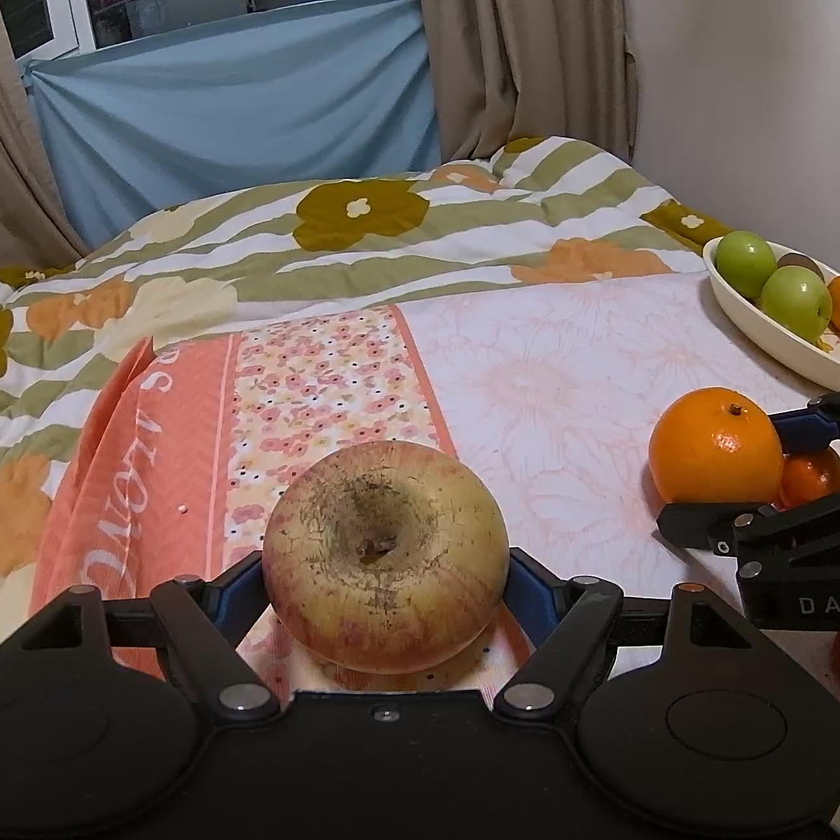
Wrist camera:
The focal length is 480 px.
Which has fewer pixel columns between it and the image's left edge: the small orange at (x=716, y=447) or the yellowish apple?
Answer: the yellowish apple
Would the yellowish apple have to shift left in the image to move horizontally toward the small orange at (x=716, y=447)?
Answer: no
Assuming x increases rightward, does the cream plate at (x=756, y=322) have a larger x-coordinate than the image's centre pixel?
Answer: yes
